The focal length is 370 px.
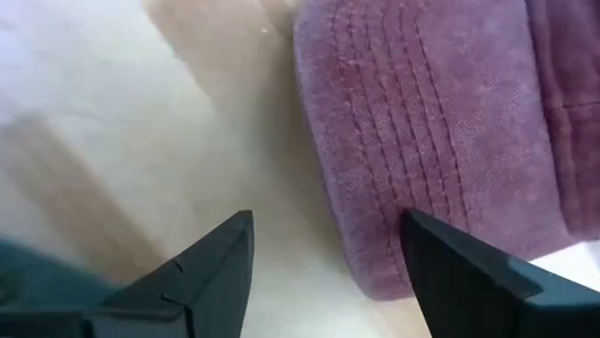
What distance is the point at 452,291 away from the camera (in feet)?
0.258

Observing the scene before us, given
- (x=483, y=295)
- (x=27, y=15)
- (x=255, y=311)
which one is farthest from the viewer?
(x=255, y=311)

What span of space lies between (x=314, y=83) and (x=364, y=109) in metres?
0.017

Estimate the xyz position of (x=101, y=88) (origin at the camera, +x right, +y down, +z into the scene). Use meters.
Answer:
(-0.063, -0.026, 0.117)

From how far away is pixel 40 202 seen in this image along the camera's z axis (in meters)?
0.114

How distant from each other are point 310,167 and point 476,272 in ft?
0.257

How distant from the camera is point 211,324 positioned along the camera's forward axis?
6.7 centimetres

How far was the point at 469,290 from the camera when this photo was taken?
73 mm

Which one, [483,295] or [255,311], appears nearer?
[483,295]

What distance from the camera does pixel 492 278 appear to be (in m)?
0.067

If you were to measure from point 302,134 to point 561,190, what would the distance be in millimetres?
92

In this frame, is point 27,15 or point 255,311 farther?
point 255,311

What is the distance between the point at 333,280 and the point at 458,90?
0.275ft

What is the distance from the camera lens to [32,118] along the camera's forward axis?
0.364 ft

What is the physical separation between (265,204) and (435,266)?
0.222 ft

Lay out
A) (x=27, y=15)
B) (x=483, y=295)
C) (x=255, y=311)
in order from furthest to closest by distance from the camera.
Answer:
(x=255, y=311) → (x=27, y=15) → (x=483, y=295)

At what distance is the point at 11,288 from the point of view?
4.37 inches

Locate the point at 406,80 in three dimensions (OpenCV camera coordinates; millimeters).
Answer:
(32, -27, 110)

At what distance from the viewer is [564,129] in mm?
120

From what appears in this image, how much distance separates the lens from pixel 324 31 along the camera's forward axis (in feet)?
0.358

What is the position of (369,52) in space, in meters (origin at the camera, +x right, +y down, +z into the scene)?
(0.021, -0.034, 0.109)

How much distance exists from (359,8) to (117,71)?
7.9cm
